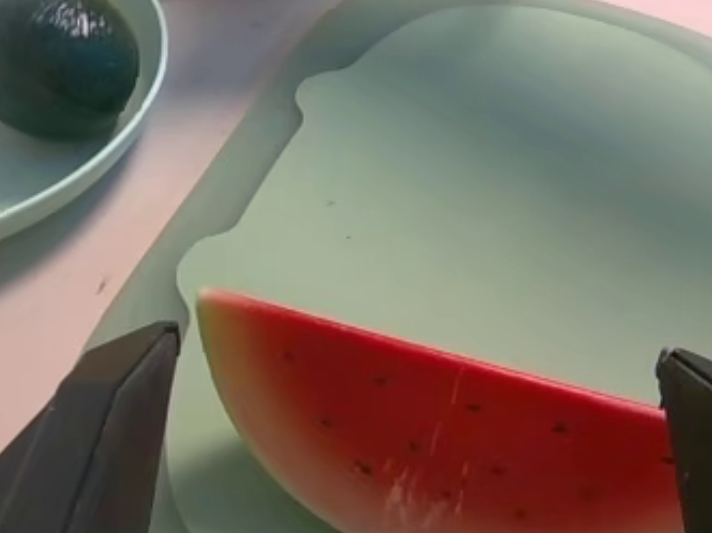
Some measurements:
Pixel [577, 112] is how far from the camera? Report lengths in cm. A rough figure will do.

35 cm

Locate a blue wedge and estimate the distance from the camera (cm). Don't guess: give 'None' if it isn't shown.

None

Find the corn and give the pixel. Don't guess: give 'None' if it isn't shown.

None

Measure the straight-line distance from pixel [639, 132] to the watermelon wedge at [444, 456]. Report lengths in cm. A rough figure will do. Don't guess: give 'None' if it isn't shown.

21 cm

